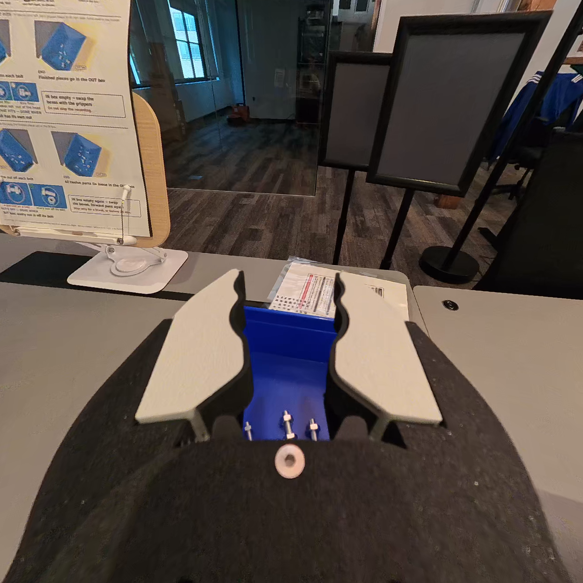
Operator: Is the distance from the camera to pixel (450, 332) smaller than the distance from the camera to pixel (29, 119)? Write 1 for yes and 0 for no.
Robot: 0
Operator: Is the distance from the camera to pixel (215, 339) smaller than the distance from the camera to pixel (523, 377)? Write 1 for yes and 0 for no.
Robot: 1
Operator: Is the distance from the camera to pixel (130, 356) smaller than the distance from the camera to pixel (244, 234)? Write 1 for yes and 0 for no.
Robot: 1
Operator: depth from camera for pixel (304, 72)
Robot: 477.8 centimetres
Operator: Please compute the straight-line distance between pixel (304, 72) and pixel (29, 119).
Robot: 599.4 centimetres
